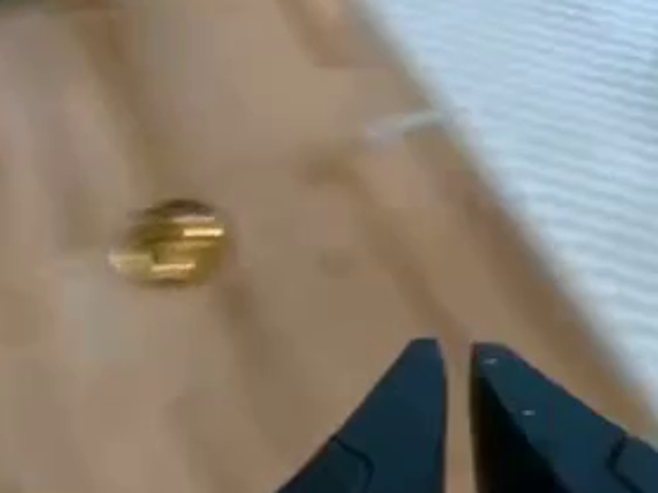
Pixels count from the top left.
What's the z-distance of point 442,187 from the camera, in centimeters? about 54.1 centimeters
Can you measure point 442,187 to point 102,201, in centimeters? about 23.8 centimeters
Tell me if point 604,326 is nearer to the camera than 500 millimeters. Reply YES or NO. YES
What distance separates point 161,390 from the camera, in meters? about 0.465 meters
